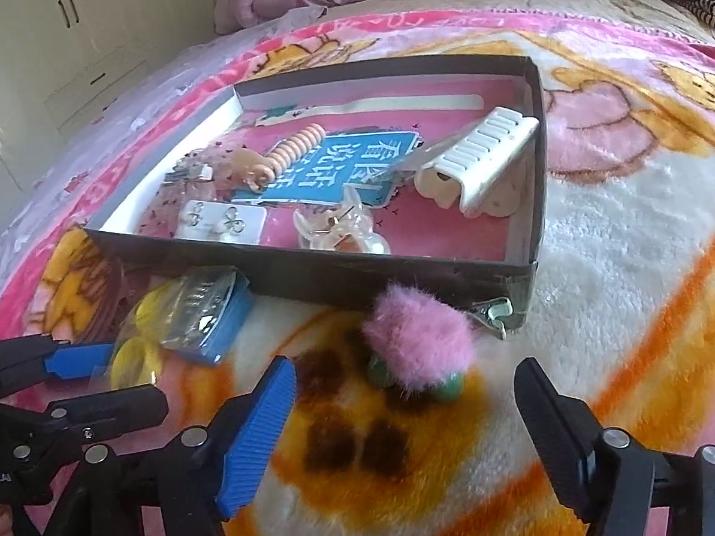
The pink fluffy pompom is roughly 40 millimeters across.
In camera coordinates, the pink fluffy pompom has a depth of 116 millimeters.
